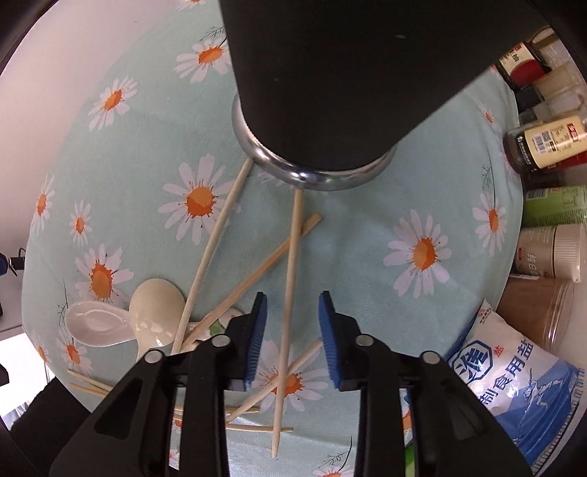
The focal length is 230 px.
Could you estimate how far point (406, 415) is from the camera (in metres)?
0.14

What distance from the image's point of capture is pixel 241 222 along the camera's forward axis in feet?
0.44

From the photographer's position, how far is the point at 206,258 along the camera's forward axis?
0.13 m

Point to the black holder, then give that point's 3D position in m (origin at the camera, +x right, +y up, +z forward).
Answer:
(329, 73), at (0.011, 0.048, 0.049)

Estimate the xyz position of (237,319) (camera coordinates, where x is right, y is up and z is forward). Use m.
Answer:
(-0.024, -0.034, 0.095)

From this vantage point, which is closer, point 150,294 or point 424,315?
point 150,294

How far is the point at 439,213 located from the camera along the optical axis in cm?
14.2

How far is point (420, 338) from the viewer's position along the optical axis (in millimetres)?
140

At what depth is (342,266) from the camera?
137 millimetres

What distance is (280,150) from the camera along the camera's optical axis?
116 mm

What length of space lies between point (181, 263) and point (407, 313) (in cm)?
15.7

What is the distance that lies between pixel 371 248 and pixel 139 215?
0.517 ft

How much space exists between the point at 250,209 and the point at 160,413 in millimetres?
116

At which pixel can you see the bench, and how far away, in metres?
[367, 237], 0.138 metres

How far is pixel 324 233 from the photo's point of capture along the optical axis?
0.14 meters

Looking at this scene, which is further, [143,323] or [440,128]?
[440,128]

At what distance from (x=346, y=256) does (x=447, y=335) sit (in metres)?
0.12

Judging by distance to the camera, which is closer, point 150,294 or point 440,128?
point 150,294

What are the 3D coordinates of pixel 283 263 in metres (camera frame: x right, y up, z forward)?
(-0.004, -0.012, 0.135)
